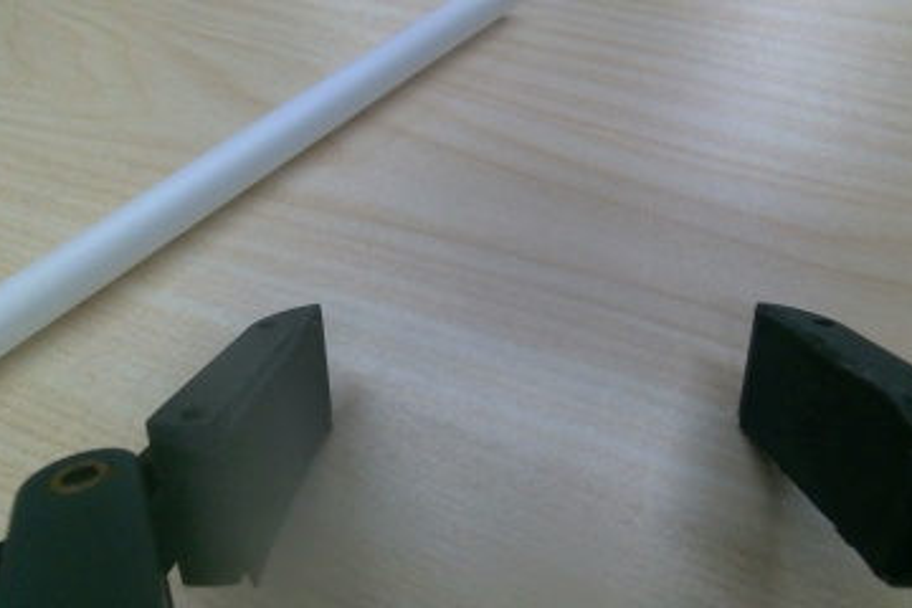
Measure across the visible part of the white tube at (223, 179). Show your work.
True size ≈ 1.1 cm
Edges: (207, 154), (235, 196)
Size in pixels = √((235 - 207)² + (196 - 154)²) = 50 px
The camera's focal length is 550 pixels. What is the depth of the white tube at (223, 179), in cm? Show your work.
Depth = focal length × true size / size in pixels = 550 × 1.1 / 50 = 12.1 cm
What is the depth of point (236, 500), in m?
0.062
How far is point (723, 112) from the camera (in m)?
0.145
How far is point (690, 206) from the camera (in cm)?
13.0
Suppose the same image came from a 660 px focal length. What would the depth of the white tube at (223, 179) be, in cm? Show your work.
Depth = focal length × true size / size in pixels = 660 × 1.1 / 50 = 14.5 cm
